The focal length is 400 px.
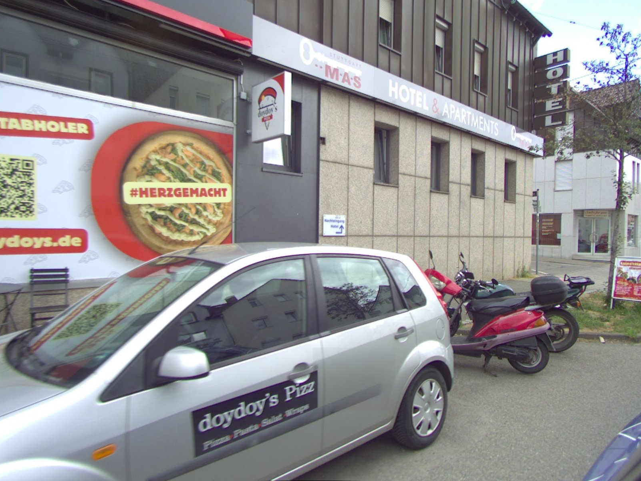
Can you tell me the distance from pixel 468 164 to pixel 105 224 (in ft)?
31.0

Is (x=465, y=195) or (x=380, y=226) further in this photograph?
(x=465, y=195)

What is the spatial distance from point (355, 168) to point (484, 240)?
5.72 m

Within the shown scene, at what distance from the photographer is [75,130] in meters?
5.03

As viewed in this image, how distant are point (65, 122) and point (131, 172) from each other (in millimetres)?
955

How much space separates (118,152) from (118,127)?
334mm

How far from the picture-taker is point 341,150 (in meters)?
8.05

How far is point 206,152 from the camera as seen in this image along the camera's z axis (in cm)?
621

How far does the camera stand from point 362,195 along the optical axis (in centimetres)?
843

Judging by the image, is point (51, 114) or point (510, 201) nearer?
point (51, 114)

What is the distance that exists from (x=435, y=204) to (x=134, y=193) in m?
7.28

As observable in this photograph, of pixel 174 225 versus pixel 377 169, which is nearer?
pixel 174 225

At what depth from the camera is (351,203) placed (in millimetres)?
8254

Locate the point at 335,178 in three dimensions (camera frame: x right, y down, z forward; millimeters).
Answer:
(300, -1195, 7925)

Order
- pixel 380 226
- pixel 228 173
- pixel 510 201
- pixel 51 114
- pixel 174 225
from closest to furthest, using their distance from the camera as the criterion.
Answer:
pixel 51 114 < pixel 174 225 < pixel 228 173 < pixel 380 226 < pixel 510 201

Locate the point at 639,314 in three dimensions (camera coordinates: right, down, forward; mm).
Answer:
(5835, 1300, 7403)

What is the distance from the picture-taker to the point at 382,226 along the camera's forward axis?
8916 millimetres

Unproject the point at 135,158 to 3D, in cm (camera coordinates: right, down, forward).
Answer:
(-260, -110, 552)

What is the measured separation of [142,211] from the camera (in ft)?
18.4

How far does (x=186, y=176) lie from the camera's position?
19.8ft

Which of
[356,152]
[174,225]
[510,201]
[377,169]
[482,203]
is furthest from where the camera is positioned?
[510,201]

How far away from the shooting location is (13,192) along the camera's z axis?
4652mm

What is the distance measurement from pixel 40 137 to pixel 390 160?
6.91m
